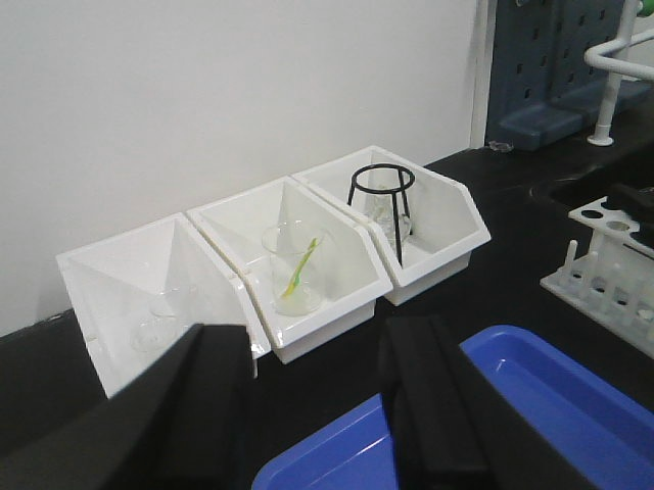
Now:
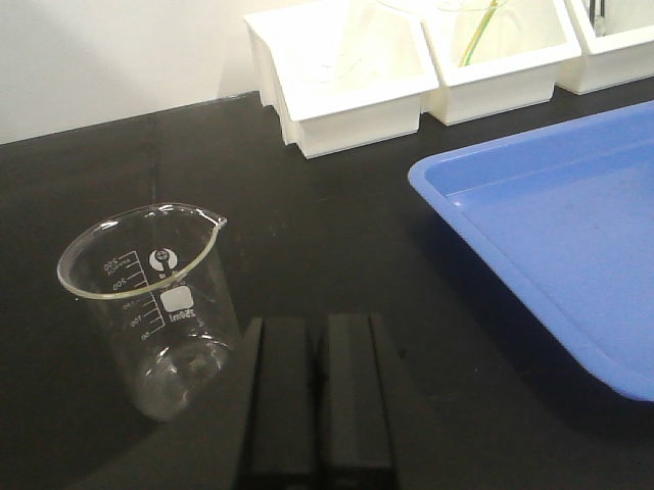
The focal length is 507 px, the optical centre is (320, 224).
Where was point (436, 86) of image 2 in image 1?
[269, 350]
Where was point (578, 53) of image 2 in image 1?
[390, 288]
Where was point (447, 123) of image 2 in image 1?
[284, 361]
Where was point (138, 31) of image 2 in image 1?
out of view
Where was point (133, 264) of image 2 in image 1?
out of view
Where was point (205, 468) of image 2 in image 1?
on the gripper
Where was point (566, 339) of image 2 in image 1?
out of view
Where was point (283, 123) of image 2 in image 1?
hidden
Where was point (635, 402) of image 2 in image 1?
out of view
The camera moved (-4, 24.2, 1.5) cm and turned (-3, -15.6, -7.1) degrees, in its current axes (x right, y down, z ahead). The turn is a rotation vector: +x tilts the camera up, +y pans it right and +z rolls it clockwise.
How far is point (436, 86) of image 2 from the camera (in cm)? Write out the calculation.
Same point in image 1: (269, 350)
Lens distortion: small
Corrected for the turn = (269, 350) rotated by (3, 15.6, 7.1) degrees = (394, 324)
Disparity in y = 324 - 86 = 238 px
Pixels from centre = 324 - 224 = 100 px
Depth = (focal length * move down - pixels from centre * move ahead) / disparity = (507 * 24.2 - 100 * 1.5) / 238 = (12269.4 - 150) / 238 = 12119.4 / 238 = 50.9 cm
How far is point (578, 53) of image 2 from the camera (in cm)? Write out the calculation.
Same point in image 1: (390, 288)
Lens distortion: small
Corrected for the turn = (390, 288) rotated by (3, 15.6, 7.1) degrees = (531, 283)
Disparity in y = 283 - 53 = 230 px
Pixels from centre = 283 - 224 = 59 px
Depth = (focal length * move down - pixels from centre * move ahead) / disparity = (507 * 24.2 - 59 * 1.5) / 230 = (12269.4 - 88.5) / 230 = 12180.9 / 230 = 53.0 cm
